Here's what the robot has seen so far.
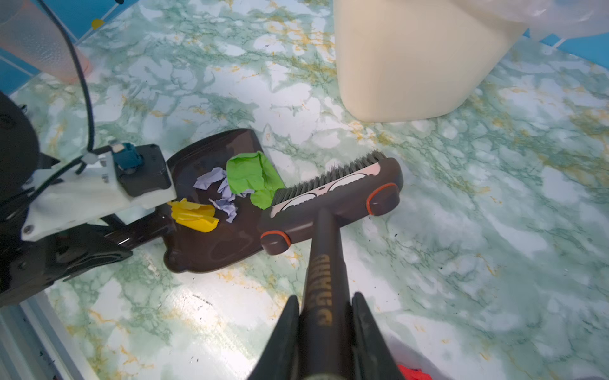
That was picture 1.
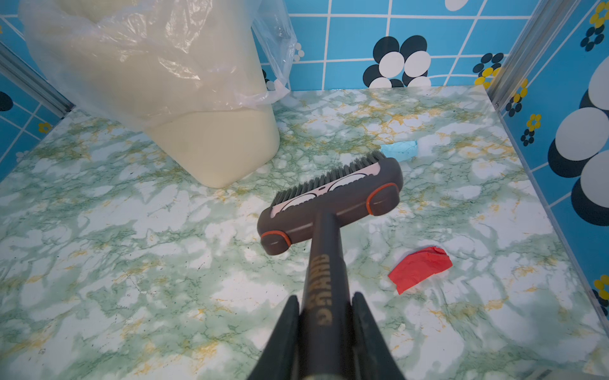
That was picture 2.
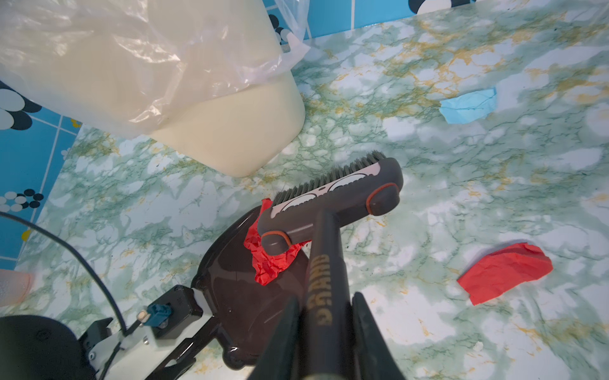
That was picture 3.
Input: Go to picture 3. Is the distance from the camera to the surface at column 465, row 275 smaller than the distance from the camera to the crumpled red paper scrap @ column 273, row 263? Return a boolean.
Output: true
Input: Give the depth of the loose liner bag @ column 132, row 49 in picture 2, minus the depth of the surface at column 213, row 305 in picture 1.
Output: -5.1 centimetres
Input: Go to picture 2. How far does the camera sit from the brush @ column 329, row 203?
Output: 15.6 centimetres
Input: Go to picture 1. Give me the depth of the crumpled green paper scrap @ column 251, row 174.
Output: 26.4 centimetres
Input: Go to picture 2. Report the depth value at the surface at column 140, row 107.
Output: 23.6 centimetres
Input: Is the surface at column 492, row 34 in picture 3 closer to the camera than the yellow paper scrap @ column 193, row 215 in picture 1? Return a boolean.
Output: false
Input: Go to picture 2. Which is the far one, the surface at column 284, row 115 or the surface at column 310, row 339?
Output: the surface at column 284, row 115
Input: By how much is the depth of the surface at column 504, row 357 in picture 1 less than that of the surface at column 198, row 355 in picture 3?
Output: 8.3 centimetres
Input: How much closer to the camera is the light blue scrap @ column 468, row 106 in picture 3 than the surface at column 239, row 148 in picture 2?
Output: 7.1 centimetres
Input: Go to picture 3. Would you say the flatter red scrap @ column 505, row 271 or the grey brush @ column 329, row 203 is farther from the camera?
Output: the flatter red scrap
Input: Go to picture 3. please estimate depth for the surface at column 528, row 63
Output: 30.8 centimetres
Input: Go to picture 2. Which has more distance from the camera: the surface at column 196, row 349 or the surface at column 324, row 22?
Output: the surface at column 324, row 22
